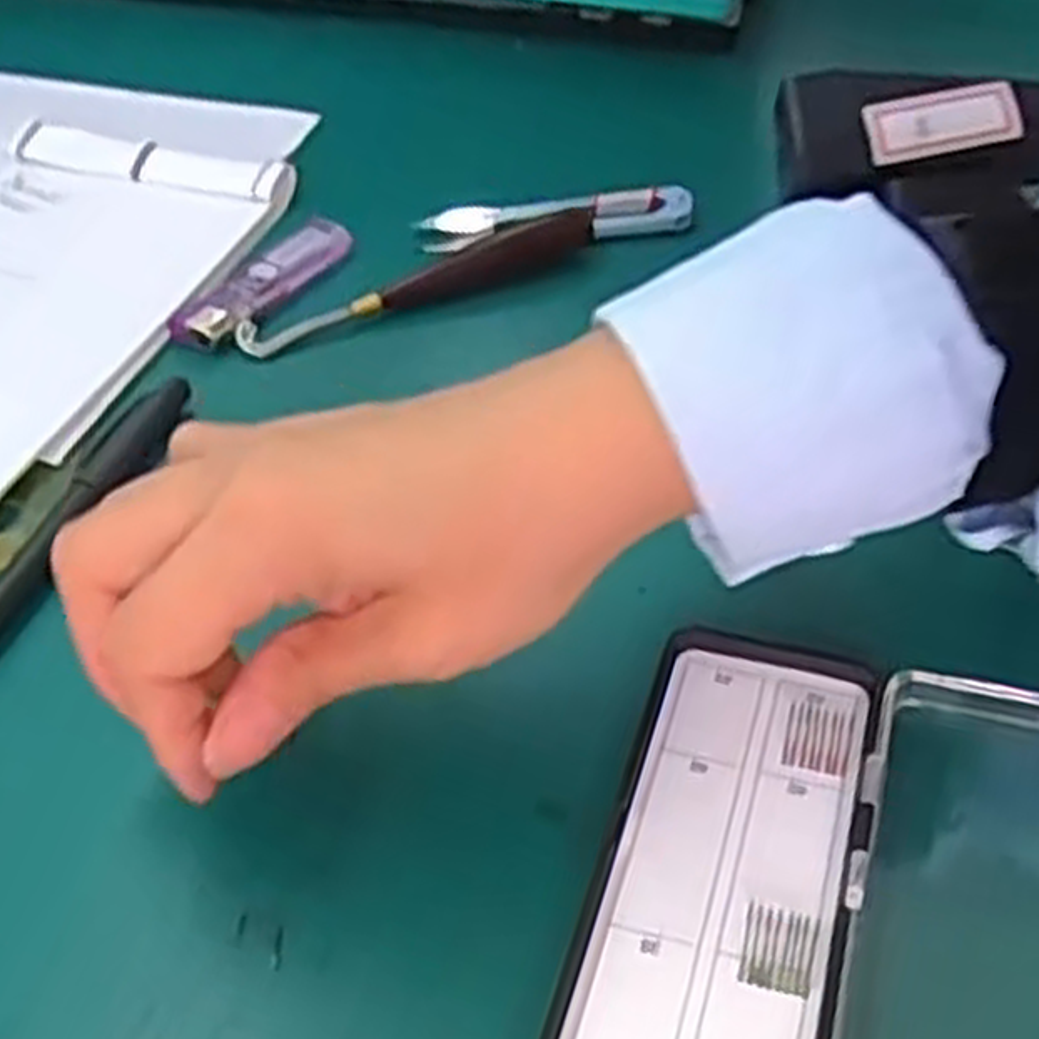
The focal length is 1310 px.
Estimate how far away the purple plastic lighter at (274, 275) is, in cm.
45.3
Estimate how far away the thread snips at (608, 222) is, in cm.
48.6
